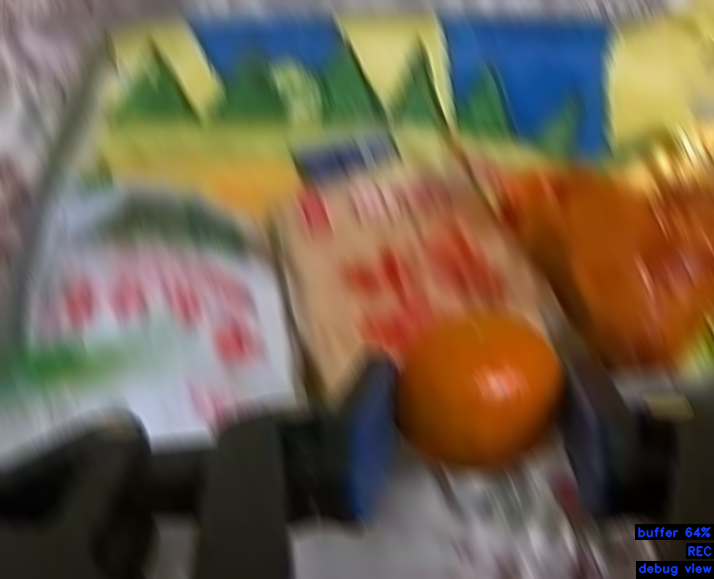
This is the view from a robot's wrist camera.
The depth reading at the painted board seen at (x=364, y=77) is 15.2 inches.
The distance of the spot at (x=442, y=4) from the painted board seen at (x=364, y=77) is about 3.1 inches.
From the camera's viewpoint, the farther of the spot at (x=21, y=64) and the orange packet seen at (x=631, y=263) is the spot at (x=21, y=64).
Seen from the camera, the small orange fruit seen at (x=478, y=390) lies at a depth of 5.1 inches.
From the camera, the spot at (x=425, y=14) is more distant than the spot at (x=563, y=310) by 6.2 inches.
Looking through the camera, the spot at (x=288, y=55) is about 15.2 inches away.
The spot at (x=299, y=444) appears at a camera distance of 4.2 inches.
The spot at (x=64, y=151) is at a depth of 12.2 inches.
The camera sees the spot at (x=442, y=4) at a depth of 16.7 inches.
